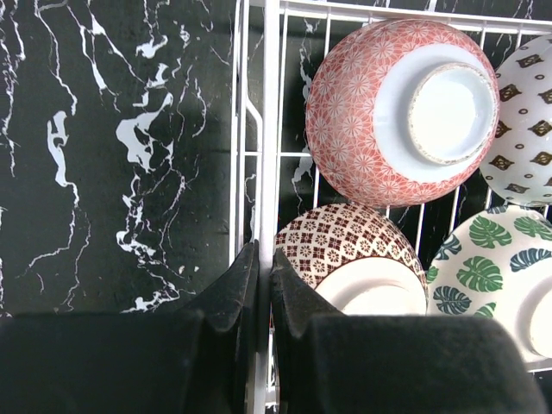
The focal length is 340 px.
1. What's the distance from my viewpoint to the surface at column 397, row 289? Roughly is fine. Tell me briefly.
Estimated at 0.18 metres.
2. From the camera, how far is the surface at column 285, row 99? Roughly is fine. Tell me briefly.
Somewhere near 0.25 metres.
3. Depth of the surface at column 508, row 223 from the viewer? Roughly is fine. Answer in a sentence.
The surface at column 508, row 223 sits about 0.23 metres away.
